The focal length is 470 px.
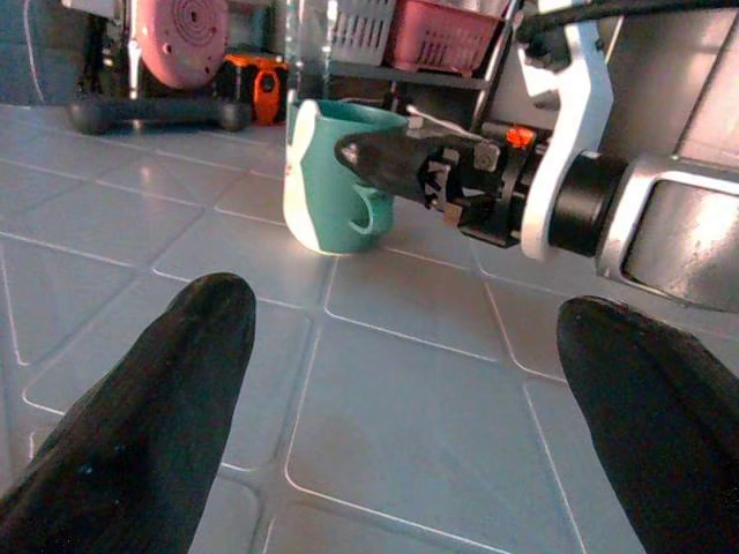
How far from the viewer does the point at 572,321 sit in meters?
0.097

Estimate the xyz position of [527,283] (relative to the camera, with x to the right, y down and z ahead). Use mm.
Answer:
(112, 6, 341)

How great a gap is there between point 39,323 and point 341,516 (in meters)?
0.170

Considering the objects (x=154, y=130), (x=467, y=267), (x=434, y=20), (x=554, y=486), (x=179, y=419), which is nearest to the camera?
(x=179, y=419)

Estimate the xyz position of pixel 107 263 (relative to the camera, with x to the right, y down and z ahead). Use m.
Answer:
(-0.157, -0.007, 0.275)

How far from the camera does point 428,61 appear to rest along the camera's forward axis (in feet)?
2.978

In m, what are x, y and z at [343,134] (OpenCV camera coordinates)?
(-0.018, -0.085, 0.281)

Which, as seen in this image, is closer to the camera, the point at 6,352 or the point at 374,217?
the point at 6,352

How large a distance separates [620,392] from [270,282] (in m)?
0.232

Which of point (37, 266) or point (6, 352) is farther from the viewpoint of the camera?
point (37, 266)

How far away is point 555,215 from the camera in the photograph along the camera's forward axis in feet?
0.717

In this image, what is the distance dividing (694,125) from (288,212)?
99.6cm

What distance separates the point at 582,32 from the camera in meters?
0.197

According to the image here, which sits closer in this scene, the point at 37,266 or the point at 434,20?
the point at 37,266

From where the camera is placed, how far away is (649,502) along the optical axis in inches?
2.79

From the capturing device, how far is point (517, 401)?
223 mm

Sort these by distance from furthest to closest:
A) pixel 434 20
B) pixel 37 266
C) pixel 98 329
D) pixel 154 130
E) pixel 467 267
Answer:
pixel 434 20
pixel 154 130
pixel 467 267
pixel 37 266
pixel 98 329

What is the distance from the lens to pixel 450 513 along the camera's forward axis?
0.164m

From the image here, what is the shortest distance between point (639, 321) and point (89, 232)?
32.6 centimetres

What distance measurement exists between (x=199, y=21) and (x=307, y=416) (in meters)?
0.595

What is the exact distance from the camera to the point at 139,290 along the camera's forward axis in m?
0.256

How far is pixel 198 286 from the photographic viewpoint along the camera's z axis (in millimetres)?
89
